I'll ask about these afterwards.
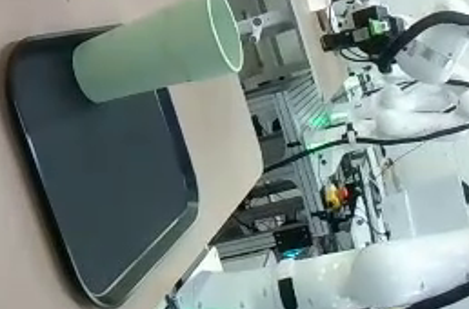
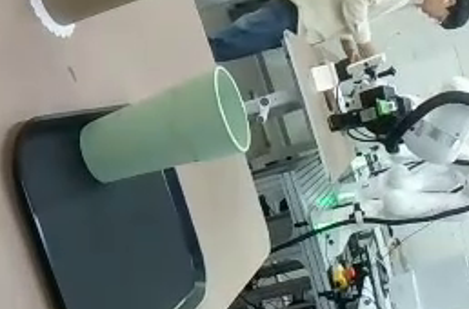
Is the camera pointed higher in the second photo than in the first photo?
yes

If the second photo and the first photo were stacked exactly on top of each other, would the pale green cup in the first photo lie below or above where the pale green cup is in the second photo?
above

